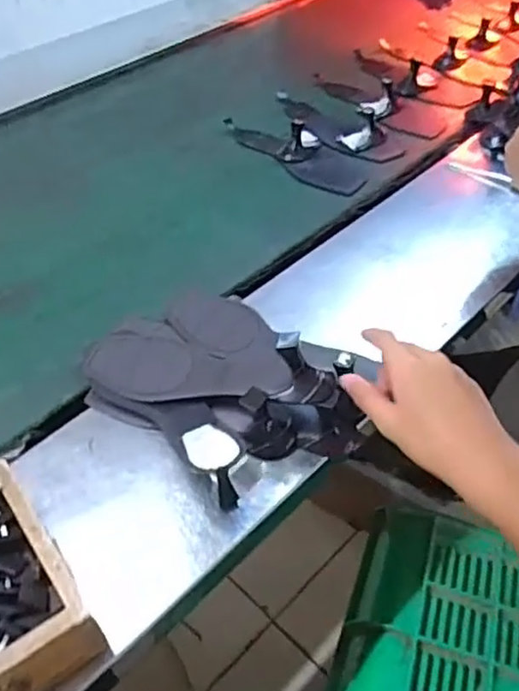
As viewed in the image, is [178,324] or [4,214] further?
[4,214]

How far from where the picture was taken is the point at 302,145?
92.9 cm

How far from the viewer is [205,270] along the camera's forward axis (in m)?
0.77

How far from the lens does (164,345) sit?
61.4cm

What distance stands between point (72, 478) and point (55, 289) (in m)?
0.27

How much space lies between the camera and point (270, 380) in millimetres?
566

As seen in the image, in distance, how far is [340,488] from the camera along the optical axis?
4.406ft

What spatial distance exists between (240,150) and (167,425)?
1.740ft

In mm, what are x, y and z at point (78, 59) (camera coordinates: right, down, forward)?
(-327, -515, 1144)

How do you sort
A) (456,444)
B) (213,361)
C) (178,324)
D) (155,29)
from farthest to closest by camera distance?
(155,29), (178,324), (213,361), (456,444)

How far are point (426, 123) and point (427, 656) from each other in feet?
2.46

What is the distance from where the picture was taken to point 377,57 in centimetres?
115.5

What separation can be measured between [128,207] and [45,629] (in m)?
0.59

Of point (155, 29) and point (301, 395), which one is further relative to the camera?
point (155, 29)

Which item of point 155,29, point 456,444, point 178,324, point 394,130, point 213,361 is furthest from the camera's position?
point 155,29

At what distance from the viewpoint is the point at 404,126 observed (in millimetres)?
991

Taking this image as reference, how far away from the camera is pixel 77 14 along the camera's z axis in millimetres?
1983

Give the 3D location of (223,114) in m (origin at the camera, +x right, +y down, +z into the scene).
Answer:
(-0.057, -0.369, 1.016)

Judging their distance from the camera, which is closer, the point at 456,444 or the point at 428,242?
the point at 456,444

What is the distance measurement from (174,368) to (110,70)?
0.76 metres

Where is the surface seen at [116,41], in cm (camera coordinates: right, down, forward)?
(-26.9, -57.2, 119.7)

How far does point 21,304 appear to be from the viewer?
2.314ft

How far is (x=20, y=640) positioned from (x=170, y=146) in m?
0.76
